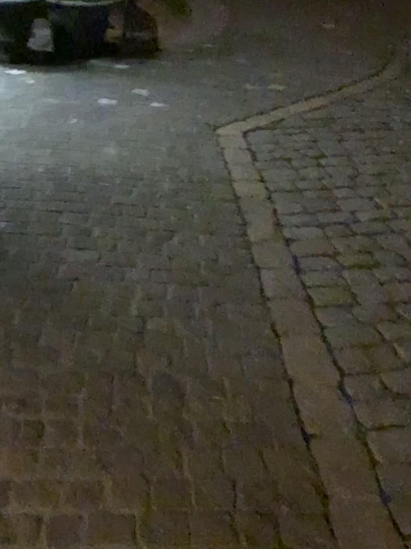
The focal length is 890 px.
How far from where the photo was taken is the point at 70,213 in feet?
11.0

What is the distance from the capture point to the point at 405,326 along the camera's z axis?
276 cm

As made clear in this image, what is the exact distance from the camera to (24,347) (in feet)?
8.14

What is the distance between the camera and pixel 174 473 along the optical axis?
6.78ft

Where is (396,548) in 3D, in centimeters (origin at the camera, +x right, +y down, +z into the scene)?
(40, 58, 190)

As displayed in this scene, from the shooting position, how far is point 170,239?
3.23m

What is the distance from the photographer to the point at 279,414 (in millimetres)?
2310

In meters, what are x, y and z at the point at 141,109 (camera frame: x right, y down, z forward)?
(-0.35, -0.89, 4.77)

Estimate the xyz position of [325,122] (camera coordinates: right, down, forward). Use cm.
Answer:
(65, -82, 474)

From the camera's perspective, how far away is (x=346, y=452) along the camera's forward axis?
2181 millimetres

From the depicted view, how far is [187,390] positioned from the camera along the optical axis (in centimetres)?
238

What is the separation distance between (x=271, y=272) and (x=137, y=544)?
4.50 ft

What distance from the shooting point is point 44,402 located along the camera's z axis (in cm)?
226
